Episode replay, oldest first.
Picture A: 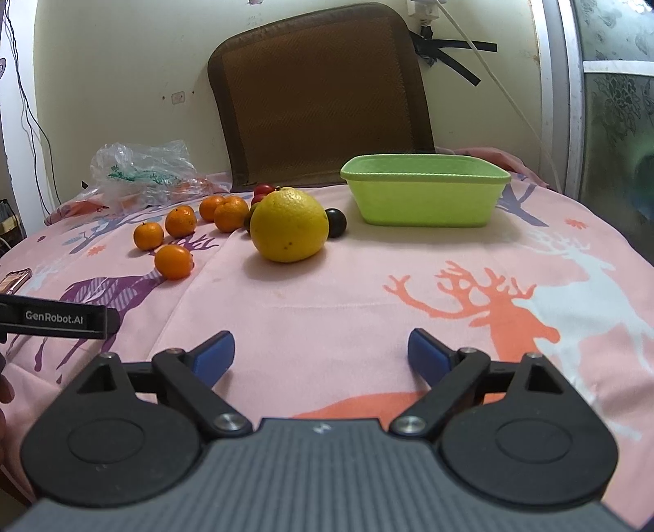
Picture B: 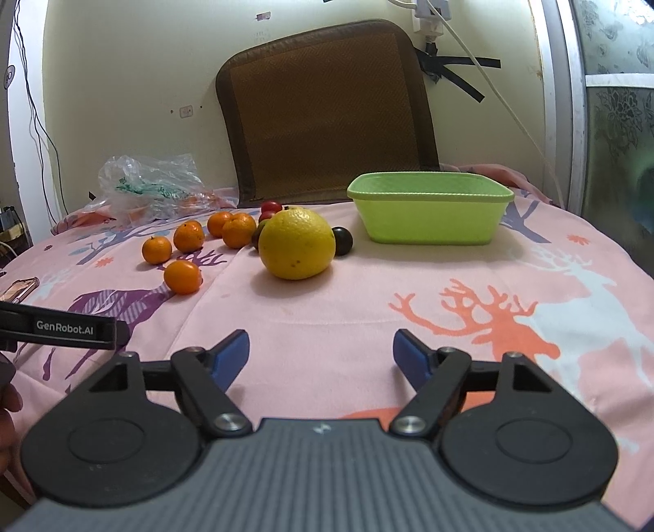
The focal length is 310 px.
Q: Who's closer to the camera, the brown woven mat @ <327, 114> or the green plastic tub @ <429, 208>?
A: The green plastic tub
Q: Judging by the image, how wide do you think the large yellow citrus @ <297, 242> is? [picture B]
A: 62 mm
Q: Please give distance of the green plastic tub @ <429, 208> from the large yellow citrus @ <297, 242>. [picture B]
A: 126 mm
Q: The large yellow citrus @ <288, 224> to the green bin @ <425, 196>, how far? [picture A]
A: 128 mm
